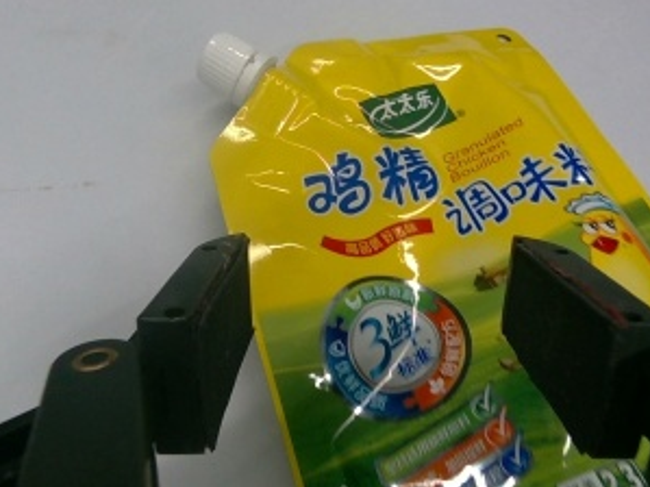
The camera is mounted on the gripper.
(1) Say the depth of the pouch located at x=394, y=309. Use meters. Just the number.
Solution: 0.137
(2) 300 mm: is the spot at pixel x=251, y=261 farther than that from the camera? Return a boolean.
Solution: False
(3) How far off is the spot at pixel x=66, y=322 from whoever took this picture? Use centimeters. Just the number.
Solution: 14.7
